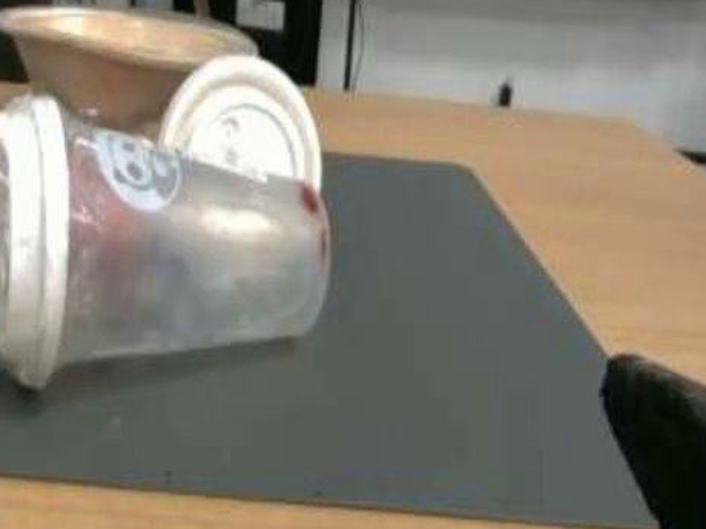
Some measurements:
### what depth is point column 19, row 469 at
0.238 m from the camera.

### How far off is point column 72, row 140 from whoever took this picture?
0.262 m.

### For the log: distance between point column 556, row 134 and point column 200, row 384?
My estimate is 0.530 m.

### Tell which is farther away: point column 402, row 9 or point column 151, row 243.
Point column 402, row 9 is further.

### Find the real distance, not the image one, between point column 72, row 140 and point column 151, row 243.
0.040 m

